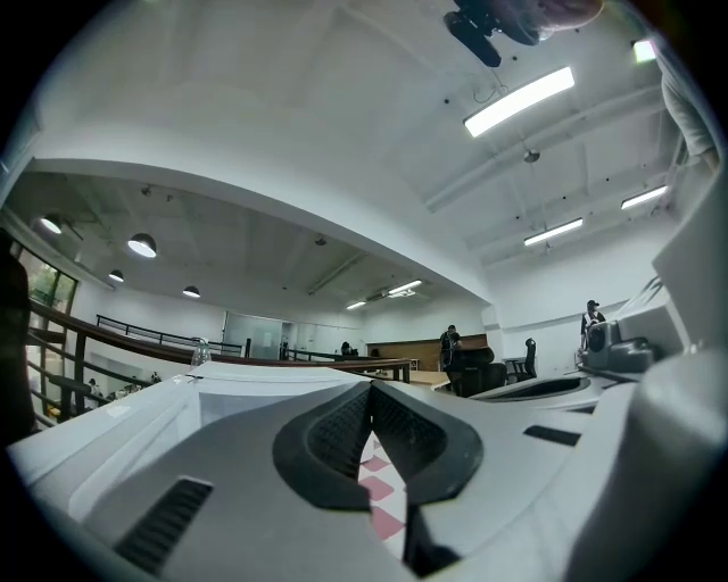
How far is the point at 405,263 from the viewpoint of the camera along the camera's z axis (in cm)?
209.6

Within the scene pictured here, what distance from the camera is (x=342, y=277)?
5379 mm

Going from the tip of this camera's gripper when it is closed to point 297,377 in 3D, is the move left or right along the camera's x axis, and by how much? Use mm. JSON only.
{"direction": "left", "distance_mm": 174}

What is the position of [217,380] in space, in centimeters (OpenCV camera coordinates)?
(-28.9, 16.5, 25.3)

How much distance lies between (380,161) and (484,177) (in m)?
1.572

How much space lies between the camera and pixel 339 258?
4.459 metres

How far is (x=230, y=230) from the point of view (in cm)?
314.6

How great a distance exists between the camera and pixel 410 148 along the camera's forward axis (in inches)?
76.27

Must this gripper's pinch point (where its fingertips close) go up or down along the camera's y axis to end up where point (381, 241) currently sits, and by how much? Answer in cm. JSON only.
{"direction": "up", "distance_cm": 62.2}

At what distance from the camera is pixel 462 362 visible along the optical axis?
1.302 m

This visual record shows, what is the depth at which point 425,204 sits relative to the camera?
103.39 inches

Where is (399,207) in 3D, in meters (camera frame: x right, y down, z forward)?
(0.459, -1.211, 2.190)

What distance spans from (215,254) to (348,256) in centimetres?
382.6

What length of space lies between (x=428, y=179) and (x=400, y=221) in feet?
3.517

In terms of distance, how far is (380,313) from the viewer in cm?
635.8

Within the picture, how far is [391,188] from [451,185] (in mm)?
991

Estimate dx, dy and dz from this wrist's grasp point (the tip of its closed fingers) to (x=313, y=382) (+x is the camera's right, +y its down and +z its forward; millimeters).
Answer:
(-133, 153, 264)

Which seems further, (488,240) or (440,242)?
(488,240)

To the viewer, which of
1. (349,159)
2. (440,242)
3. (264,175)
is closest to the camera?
(264,175)

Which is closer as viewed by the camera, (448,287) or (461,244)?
(448,287)

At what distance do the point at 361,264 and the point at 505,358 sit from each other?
14.652ft

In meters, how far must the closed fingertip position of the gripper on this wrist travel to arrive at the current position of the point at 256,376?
0.350

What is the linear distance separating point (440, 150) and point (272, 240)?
3.761m

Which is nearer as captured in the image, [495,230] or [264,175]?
[264,175]

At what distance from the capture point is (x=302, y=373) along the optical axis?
44.8 centimetres

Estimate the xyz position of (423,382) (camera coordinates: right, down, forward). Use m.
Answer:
(0.606, 0.923, 1.664)

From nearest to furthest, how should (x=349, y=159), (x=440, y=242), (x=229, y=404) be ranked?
(x=229, y=404)
(x=349, y=159)
(x=440, y=242)
